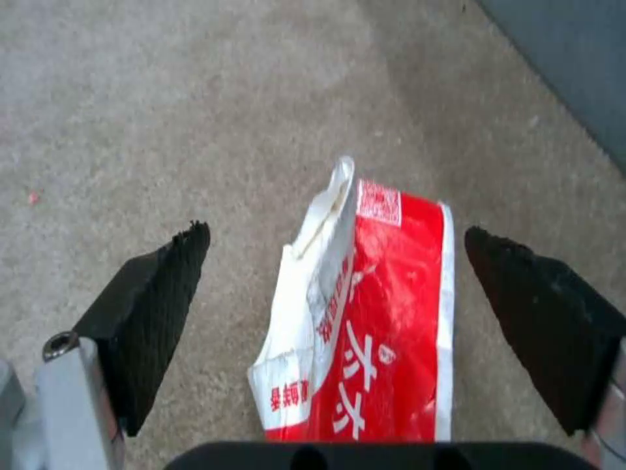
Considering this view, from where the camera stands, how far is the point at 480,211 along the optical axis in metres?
0.24

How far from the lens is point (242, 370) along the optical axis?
194 mm

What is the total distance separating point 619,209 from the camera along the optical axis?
0.781 feet

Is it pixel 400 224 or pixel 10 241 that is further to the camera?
pixel 10 241

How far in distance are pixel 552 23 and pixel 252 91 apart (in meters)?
0.27

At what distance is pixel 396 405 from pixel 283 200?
5.65 inches

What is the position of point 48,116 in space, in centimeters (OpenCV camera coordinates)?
(-26.8, -9.1, 31.9)

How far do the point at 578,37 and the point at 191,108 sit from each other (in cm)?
33.5

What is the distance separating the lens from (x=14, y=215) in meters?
0.26

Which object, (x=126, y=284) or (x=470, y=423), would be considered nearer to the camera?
(x=126, y=284)

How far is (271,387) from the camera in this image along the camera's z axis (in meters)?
0.15

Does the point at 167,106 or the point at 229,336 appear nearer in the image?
the point at 229,336

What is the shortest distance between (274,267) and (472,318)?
0.14 m

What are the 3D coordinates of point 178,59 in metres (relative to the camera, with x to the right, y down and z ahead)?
(-0.153, -0.152, 0.360)

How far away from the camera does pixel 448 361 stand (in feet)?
0.57

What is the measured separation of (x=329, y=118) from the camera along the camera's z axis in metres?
0.30

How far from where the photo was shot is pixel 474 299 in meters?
0.21

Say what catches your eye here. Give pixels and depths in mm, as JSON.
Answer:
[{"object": "red-and-white snack wrapper", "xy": [365, 320], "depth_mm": 179}]
